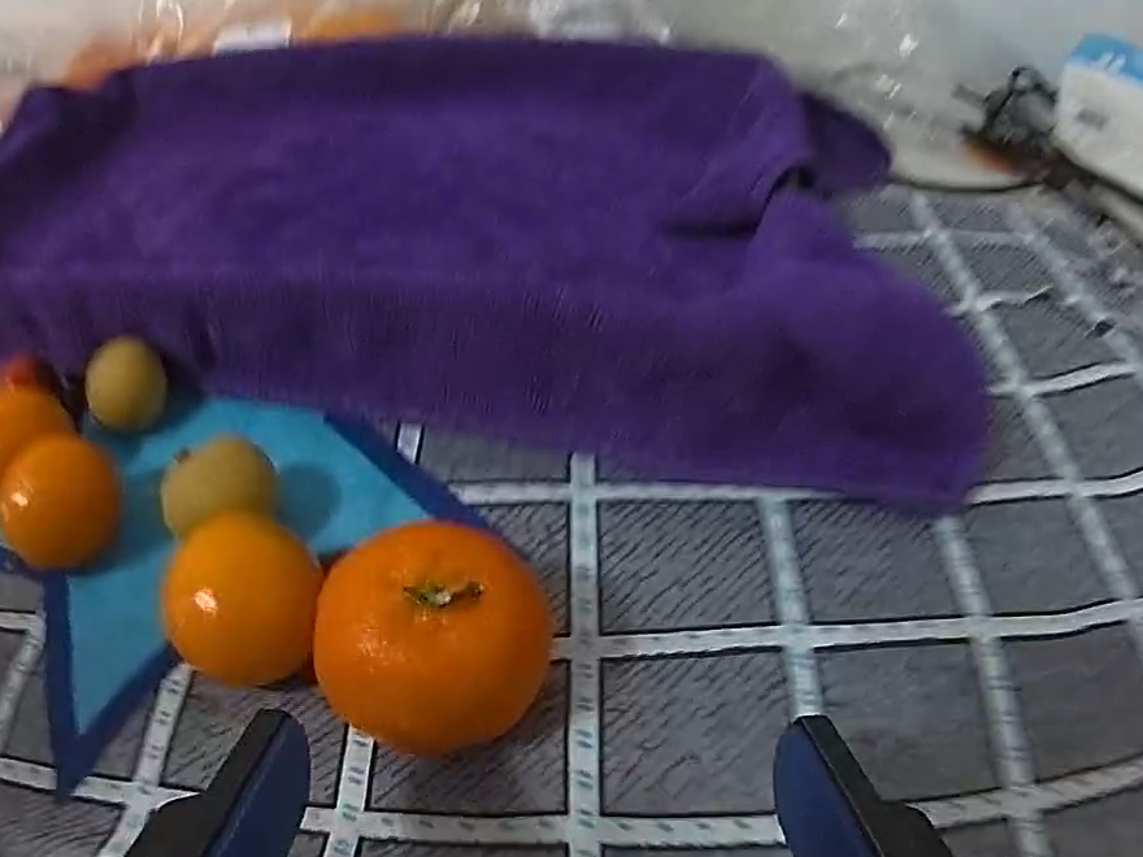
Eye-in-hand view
How broad is the largest orange?

About 4.1 cm.

Which is nearer to us in this shot, the largest orange or the white-blue box?

The largest orange.

